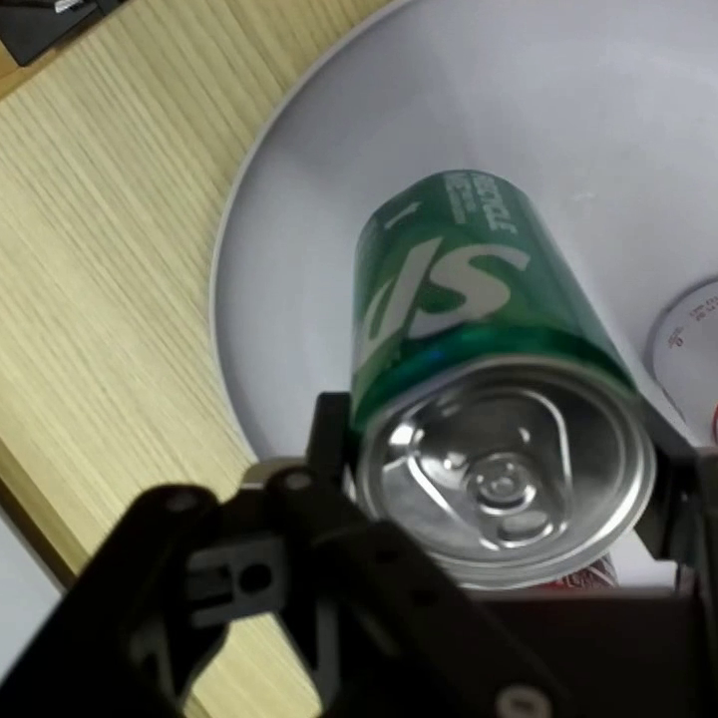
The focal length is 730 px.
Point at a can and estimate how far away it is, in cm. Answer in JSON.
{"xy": [506, 465], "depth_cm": 13.8}
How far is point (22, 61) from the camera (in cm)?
91.5
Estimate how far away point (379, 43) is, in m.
0.242
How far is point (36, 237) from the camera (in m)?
0.293
